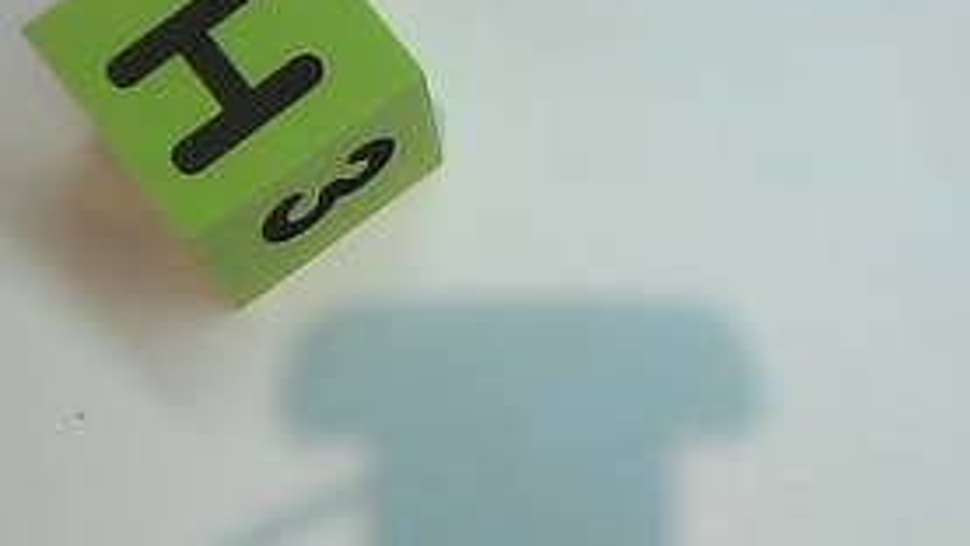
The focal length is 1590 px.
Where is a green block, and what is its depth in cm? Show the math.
Location: (253, 96)
Endpoints: (130, 169), (362, 0)
Span in pixels = sqrt((362 - 130)^2 + (169 - 0)^2) = 287 px
Actual span: about 5.0 cm
Distance from the camera = focal length * actual span / span in pixels = 1590 * 5.0 / 287 = 27.7 cm
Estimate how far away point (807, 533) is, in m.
0.303
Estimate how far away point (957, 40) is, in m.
0.324
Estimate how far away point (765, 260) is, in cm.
31.6
